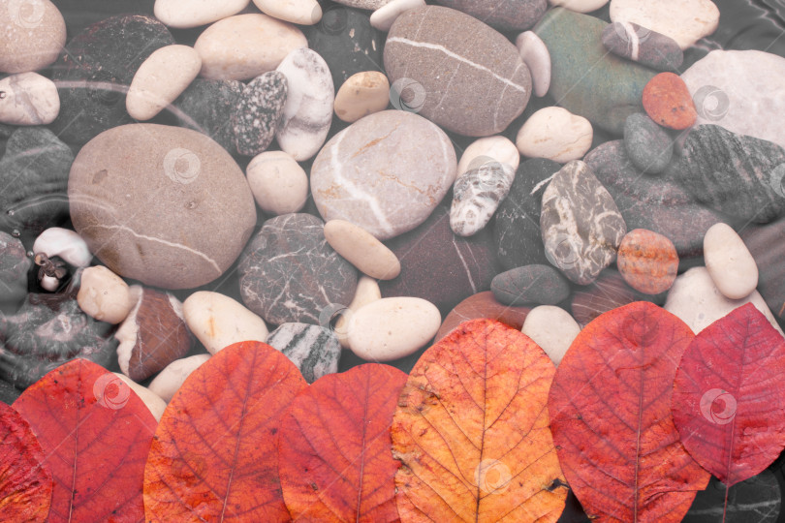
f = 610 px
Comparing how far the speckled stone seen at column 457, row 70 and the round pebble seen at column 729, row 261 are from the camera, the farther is the speckled stone.
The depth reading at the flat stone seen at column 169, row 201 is 0.19 m.
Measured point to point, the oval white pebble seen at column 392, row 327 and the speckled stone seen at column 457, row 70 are 0.09 m apart.
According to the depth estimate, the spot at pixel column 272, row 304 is 0.19 m from the camera.
